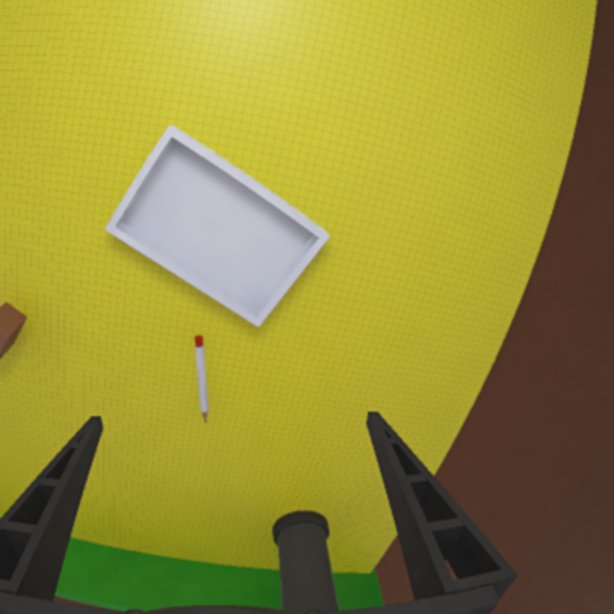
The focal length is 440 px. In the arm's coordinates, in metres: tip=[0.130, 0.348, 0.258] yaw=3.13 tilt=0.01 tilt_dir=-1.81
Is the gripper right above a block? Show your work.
Block: pixel (0, 331)
Where the gripper would land: (239, 226)
Gap right in the picture ~ -0.268 m
Gap up in the picture ~ -0.090 m
Picture right, in the arm's axes = (cos(yaw), sin(yaw)) = (cos(3.13), sin(3.13)) = (-1.000, 0.012)
Picture up, in the arm's axes = (-sin(yaw), cos(yaw)) = (-0.012, -1.000)
Move = gap right * picture right + gap up * picture up = -0.268 * (-1.000, 0.012) + (-0.090) * (-0.012, -1.000) = (0.269, 0.087) m
Target = tip + move = (0.130, 0.348) + (0.269, 0.087) = (0.399, 0.435) m
Length of the move = sqrt(0.269**2 + 0.087**2) = 0.283 m
Lined up (within 0.02 m)? 0.283 >= 0.02, so no
